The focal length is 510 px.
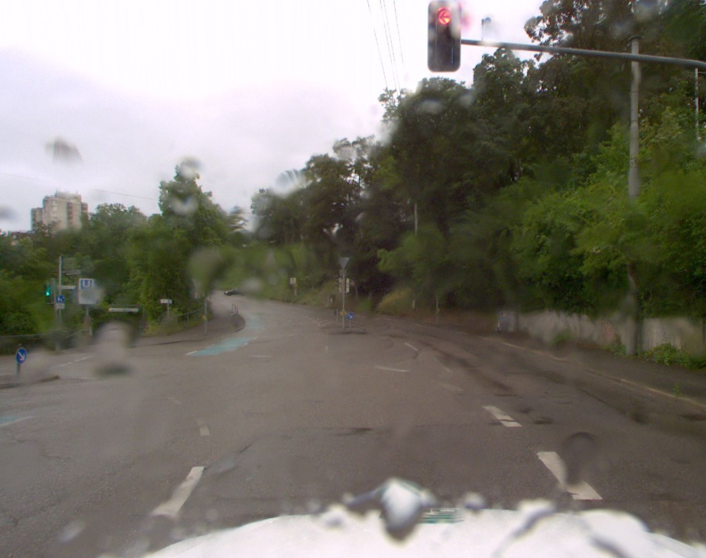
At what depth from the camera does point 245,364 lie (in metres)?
15.7

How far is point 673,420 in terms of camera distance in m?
6.74

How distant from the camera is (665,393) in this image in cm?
849

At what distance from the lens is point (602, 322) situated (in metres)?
16.8

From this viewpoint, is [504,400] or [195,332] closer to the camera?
[504,400]

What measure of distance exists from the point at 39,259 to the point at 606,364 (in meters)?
84.9

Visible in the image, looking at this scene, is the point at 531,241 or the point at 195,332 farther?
the point at 195,332

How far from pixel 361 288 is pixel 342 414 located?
162ft

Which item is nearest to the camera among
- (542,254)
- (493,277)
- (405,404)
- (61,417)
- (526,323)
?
(405,404)

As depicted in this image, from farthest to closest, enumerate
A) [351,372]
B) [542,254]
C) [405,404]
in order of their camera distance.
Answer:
1. [542,254]
2. [351,372]
3. [405,404]

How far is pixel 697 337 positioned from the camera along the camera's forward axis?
11.5 meters

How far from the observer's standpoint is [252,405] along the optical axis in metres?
8.98

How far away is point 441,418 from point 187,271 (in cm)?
3120

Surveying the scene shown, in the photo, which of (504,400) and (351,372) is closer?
(504,400)

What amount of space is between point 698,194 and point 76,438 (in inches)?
480

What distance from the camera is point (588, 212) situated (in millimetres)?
17814

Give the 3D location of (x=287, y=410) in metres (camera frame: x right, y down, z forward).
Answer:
(-1.01, 2.10, 8.25)

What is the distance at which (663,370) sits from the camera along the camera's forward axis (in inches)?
428

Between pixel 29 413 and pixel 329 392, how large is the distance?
5155 millimetres

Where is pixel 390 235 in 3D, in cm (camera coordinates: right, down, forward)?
(418, -450, 5421)

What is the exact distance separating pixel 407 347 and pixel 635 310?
8524 mm

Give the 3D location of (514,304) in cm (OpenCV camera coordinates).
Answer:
(881, 133, 2671)

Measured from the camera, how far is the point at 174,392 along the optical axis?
10.9 meters
